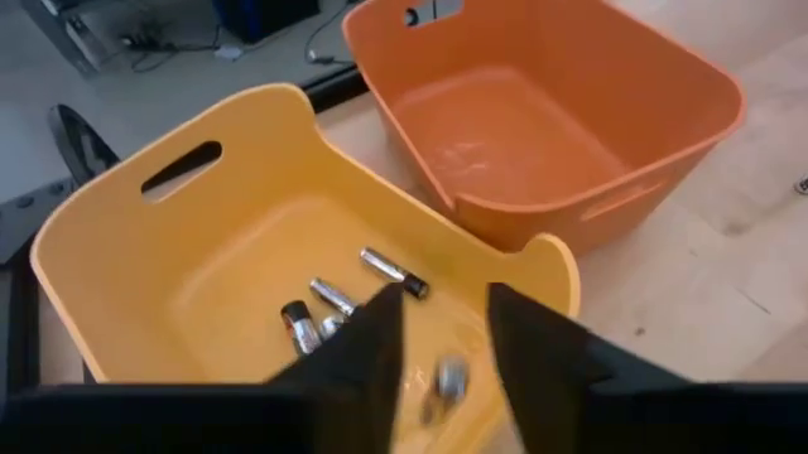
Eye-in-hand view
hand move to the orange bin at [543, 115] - right 3.5 in, up 1.3 in, forward 8.5 in
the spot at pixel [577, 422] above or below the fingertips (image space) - below
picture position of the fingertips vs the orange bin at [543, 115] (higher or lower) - lower
